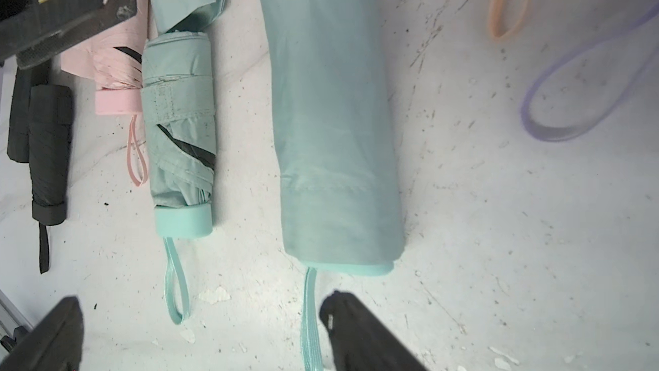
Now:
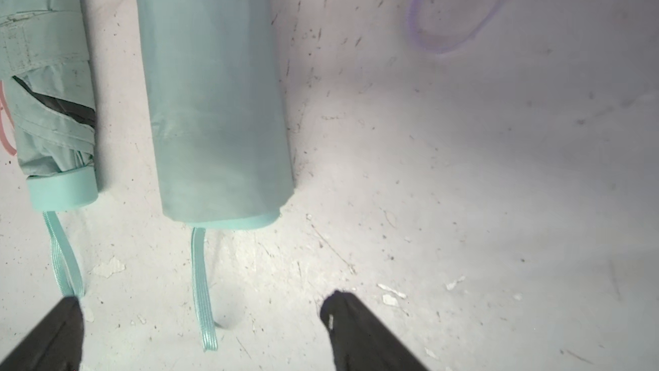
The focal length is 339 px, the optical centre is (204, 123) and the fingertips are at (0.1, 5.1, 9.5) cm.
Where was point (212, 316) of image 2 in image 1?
[321, 354]
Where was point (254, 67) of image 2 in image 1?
[377, 139]
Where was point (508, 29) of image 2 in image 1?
[623, 129]
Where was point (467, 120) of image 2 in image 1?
[583, 204]
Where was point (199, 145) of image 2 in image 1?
[327, 198]
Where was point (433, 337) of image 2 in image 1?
out of view
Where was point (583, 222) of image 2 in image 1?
out of view
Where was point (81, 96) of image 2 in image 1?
[208, 144]
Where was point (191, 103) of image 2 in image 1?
[322, 163]
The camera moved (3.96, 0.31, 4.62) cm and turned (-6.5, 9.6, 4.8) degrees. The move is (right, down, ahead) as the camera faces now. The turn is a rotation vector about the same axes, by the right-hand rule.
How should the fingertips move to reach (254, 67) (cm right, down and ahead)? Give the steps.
Match in image 1: (377, 139)
Lens distortion: small
With the camera's turn undone = (377, 139) rotated by (6.5, -9.6, -4.8) degrees = (310, 89)
Disparity in x = 310 - 254 = 56 px
Pixels from centre = 310 - 204 = 106 px
Depth = (focal length · move right - pixels from centre · move ahead) / disparity = (339 · 3.96 - 106 · 4.62) / 56 = (1342.44 - 489.72) / 56 = 852.72 / 56 = 15.2 cm
Right of the camera ≈ 2.2 cm
Down from the camera ≈ -2.3 cm
From the fingertips = (right, down, depth) - fingertips = (2.2, -2.3, 15.2) - (0.1, 5.1, 9.5) = (2.1, -7.4, 5.7) cm
Is that point where the fingertips would close? no
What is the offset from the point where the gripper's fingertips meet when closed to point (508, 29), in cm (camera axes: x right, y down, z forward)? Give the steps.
Match in image 1: (623, 129)
Lens distortion: small, but non-square pixels can throw off triangulation
Depth ≈ 12.9 cm
Right of the camera ≈ 11.6 cm
Down from the camera ≈ -3.3 cm
From the fingertips = (right, down, depth) - fingertips = (11.6, -3.3, 12.9) - (0.1, 5.1, 9.5) = (11.5, -8.4, 3.4) cm
Is that point where the fingertips would close? no
